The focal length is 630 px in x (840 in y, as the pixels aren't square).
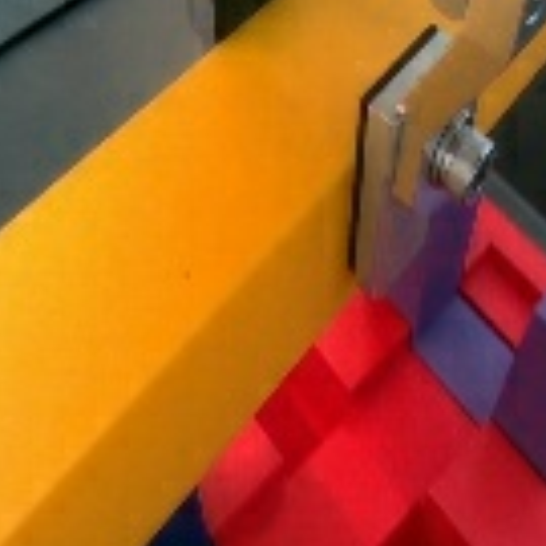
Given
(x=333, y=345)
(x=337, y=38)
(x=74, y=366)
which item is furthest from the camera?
(x=333, y=345)

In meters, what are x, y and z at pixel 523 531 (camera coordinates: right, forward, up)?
(0.088, 0.217, -0.069)

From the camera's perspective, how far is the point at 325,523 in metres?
0.232

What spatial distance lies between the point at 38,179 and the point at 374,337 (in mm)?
227

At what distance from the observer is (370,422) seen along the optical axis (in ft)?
0.821

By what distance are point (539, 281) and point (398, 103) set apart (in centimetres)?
18.6

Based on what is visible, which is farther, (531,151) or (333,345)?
(531,151)

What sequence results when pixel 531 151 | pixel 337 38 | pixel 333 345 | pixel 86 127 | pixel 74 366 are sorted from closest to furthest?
pixel 74 366 < pixel 337 38 < pixel 333 345 < pixel 531 151 < pixel 86 127

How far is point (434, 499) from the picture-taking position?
0.224 metres

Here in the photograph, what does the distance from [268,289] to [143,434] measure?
29 mm

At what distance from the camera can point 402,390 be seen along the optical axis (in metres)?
0.256

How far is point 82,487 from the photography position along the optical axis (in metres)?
0.092

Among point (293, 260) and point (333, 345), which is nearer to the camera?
point (293, 260)

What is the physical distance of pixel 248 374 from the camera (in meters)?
0.118

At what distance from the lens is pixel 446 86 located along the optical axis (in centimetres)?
10.9

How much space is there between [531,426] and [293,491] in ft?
0.290

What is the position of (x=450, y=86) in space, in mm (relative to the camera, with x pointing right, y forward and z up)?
(30, 109, 24)

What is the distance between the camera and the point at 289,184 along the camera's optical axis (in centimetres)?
11.4

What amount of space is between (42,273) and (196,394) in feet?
0.095

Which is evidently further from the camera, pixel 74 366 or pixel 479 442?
pixel 479 442

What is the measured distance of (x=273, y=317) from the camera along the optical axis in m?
0.117

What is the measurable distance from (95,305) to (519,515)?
0.178m

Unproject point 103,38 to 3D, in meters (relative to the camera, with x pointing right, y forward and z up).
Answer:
(-0.116, 0.437, 0.120)
